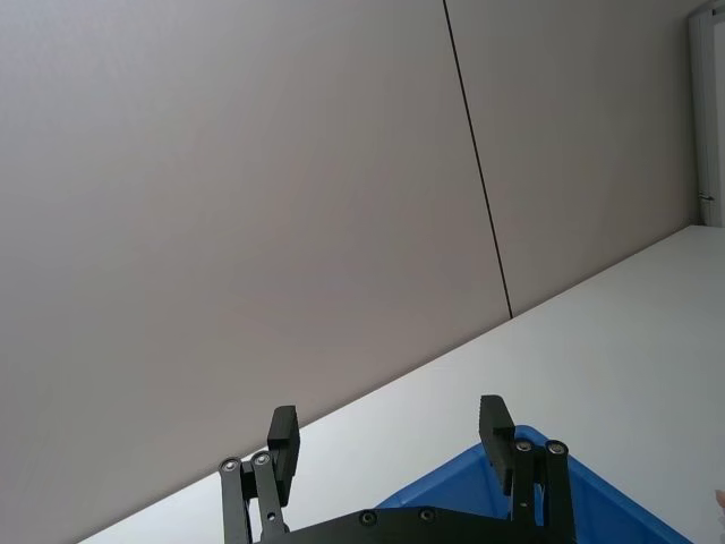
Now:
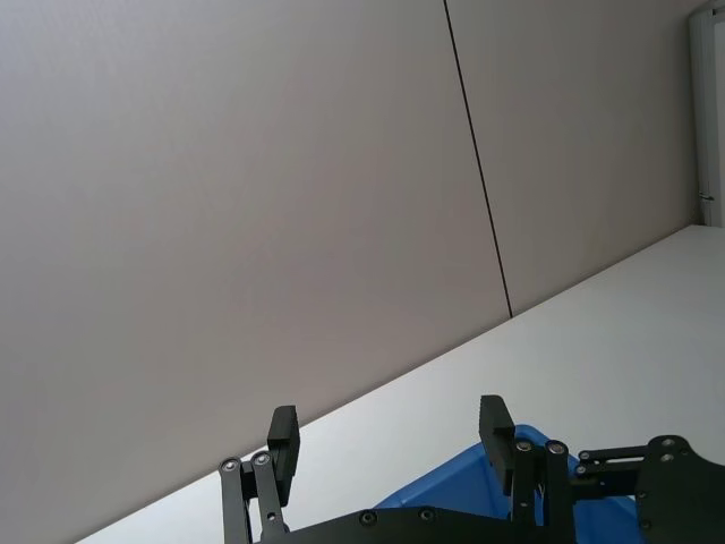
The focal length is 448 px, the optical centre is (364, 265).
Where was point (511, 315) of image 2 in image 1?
[511, 316]
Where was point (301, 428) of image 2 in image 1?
[302, 429]
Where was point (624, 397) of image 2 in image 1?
[625, 397]
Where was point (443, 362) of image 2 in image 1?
[444, 362]
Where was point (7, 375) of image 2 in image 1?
[8, 376]
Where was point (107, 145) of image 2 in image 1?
[107, 147]
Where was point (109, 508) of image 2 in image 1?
[110, 509]
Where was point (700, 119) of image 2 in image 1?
[700, 119]
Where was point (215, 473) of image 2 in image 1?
[216, 473]
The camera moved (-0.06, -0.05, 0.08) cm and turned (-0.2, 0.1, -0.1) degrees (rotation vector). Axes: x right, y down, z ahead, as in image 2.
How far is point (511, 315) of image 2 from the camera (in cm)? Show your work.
Same point in image 1: (511, 316)
Lens distortion: small
Corrected for the turn = (511, 316) rotated by (0.2, -0.1, 0.1) degrees = (510, 315)
Shift in x = 510 - 511 = -1 px, too small to triangulate
Estimated depth ≈ 67.8 cm
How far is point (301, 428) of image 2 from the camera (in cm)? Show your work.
Same point in image 1: (302, 429)
Lens distortion: small
Corrected for the turn = (302, 429) rotated by (0.2, -0.1, 0.1) degrees = (301, 427)
Shift in y = 427 - 428 = -1 px, too small to triangulate
Estimated depth ≈ 55.7 cm
